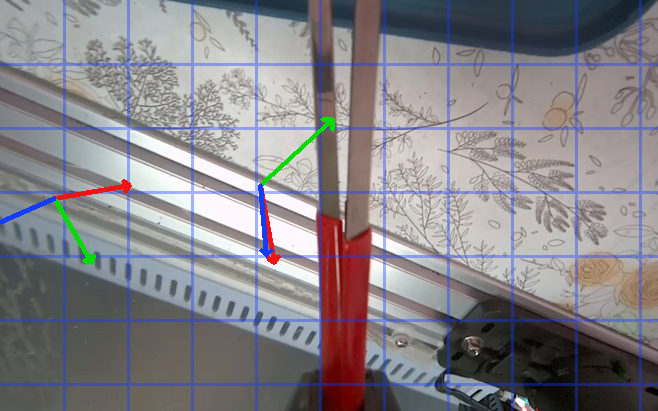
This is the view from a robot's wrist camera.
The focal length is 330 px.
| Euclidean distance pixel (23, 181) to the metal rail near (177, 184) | 10.1 cm |
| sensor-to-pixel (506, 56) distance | 14.7 cm |
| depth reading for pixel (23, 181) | 21.0 cm |
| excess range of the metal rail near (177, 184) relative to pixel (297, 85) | 3.8 cm |
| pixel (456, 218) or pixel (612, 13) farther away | pixel (456, 218) |
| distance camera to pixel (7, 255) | 24.7 cm |
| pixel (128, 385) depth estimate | 32.9 cm |
